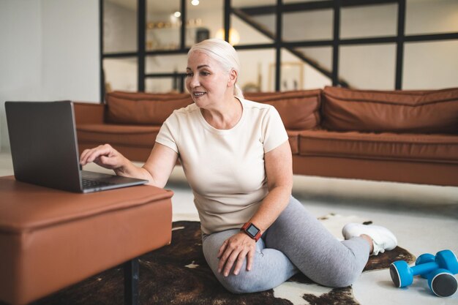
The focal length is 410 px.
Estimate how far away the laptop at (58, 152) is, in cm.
99.3
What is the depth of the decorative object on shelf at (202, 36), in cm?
599.2
